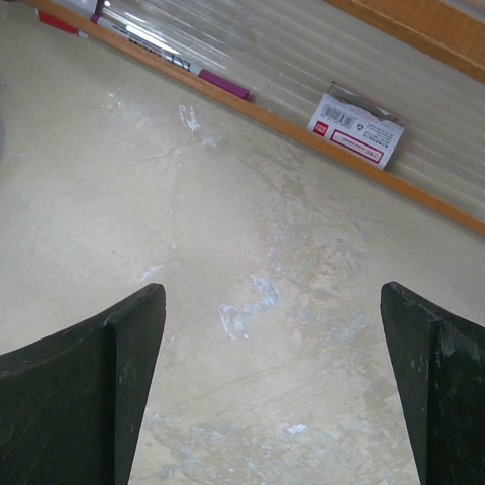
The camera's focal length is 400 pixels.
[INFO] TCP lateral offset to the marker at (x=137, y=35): left by 113 millimetres
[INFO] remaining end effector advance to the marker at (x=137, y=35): 260 millimetres
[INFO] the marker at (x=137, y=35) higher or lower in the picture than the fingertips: higher
